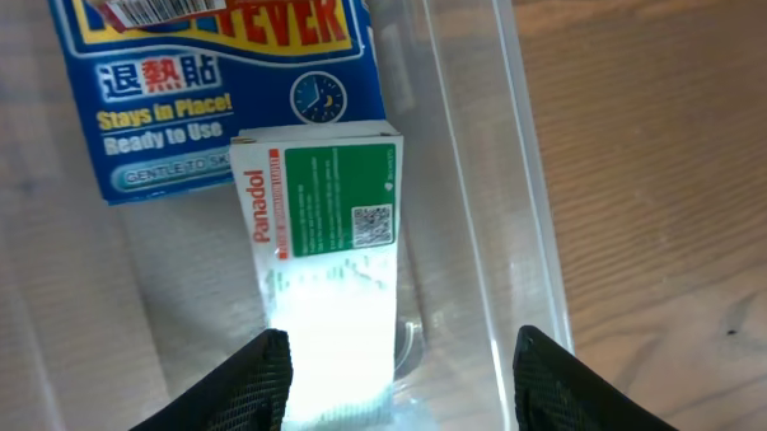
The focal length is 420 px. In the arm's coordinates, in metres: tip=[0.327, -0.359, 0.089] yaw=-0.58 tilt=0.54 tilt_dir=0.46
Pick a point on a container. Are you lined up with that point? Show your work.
Container: pixel (122, 308)
Spot straight below the gripper: (349, 304)
Offset right in the picture ≈ -0.083 m
Offset up in the picture ≈ -0.009 m
Picture right, in the arm's axes = (cos(yaw), sin(yaw)) = (cos(-0.58), sin(-0.58)) = (0.836, -0.548)
Picture up, in the arm's axes = (-sin(yaw), cos(yaw)) = (0.548, 0.836)
Move = offset right × picture right + offset up × picture up = -0.083 × (0.836, -0.548) + (-0.009) × (0.548, 0.836) = (-0.074, 0.038) m
New position = tip + move = (0.327, -0.359) + (-0.074, 0.038) = (0.253, -0.321) m
Length of the move = √((-0.074)² + 0.038²) = 0.083 m
Lined up (within 0.02 m)? 0.083 ≥ 0.02, so no
